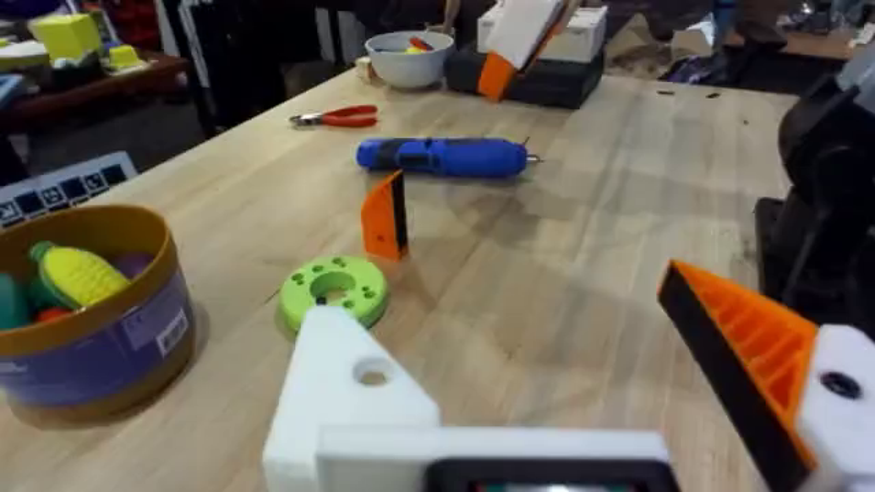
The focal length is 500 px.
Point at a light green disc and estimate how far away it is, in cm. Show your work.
Location: (342, 280)
Edge pixels: (281, 298), (387, 288)
Apparent span = √((387 - 281)² + (298 - 288)²) = 106 px
True span ≈ 8.6 cm
Distance from the camera = focal length × true span / apparent span = 500 × 8.6 / 106 = 40.6 cm
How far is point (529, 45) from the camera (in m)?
0.364
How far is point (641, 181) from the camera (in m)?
0.587
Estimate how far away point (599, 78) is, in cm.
86.6
